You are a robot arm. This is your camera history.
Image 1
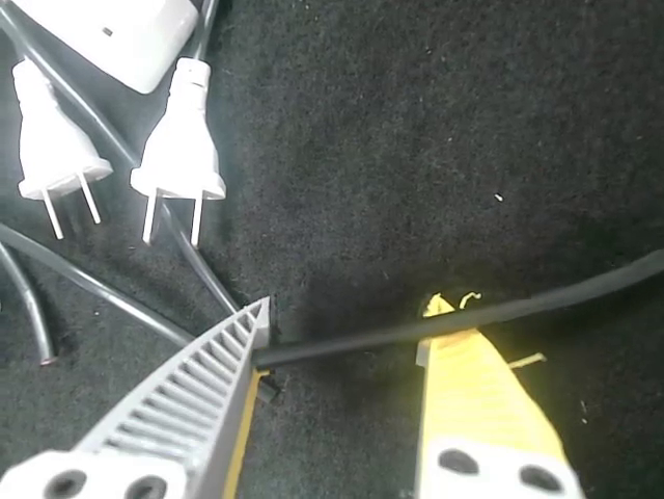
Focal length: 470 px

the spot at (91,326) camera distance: 6 inches
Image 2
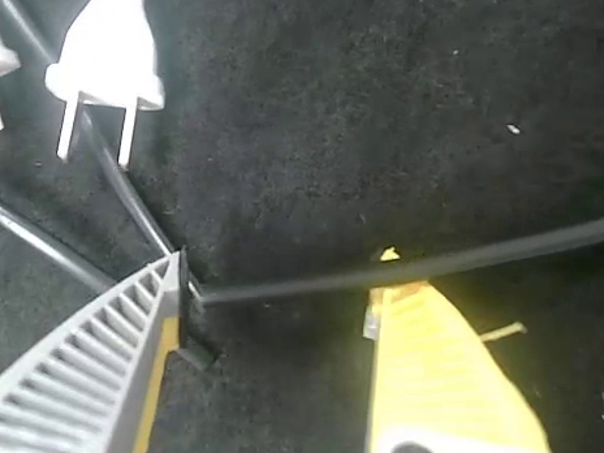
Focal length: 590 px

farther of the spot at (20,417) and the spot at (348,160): the spot at (348,160)
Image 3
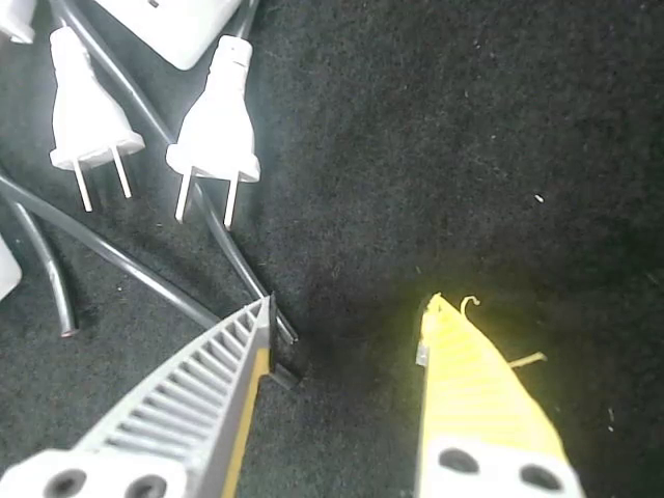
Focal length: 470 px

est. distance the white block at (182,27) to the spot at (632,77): 4 inches
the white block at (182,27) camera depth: 5 inches
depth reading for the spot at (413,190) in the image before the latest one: 5 inches
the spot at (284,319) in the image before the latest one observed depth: 5 inches
